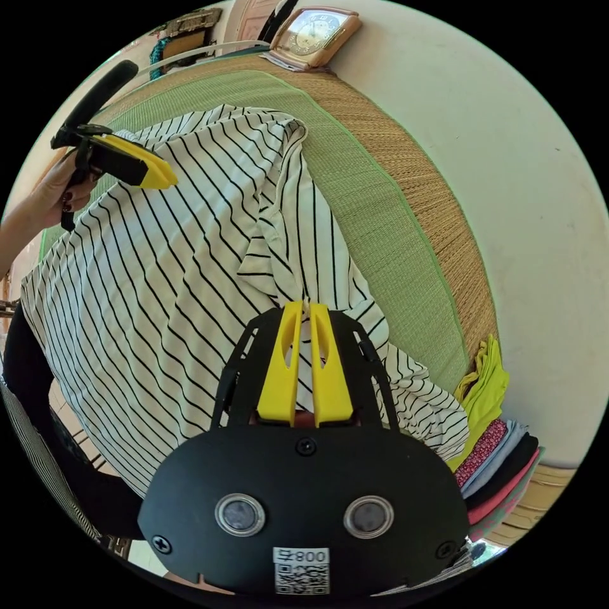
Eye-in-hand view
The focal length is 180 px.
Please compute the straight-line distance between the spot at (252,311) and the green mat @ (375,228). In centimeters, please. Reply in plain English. Straight-line distance, the spot at (252,311) to the green mat @ (375,228): 21.6 centimetres.
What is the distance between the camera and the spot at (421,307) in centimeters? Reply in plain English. The spot at (421,307) sits 26.7 centimetres from the camera.
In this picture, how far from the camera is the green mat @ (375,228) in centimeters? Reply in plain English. The distance between the lens and the green mat @ (375,228) is 24.6 centimetres.
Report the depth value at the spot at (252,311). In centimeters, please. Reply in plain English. From where the picture was taken, the spot at (252,311) is about 19.3 centimetres away.
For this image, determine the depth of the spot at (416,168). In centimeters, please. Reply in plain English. The camera sees the spot at (416,168) at a depth of 29.0 centimetres.
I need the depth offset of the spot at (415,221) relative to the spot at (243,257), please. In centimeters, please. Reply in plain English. The front-to-back separation from the spot at (243,257) back to the spot at (415,221) is 7.9 centimetres.
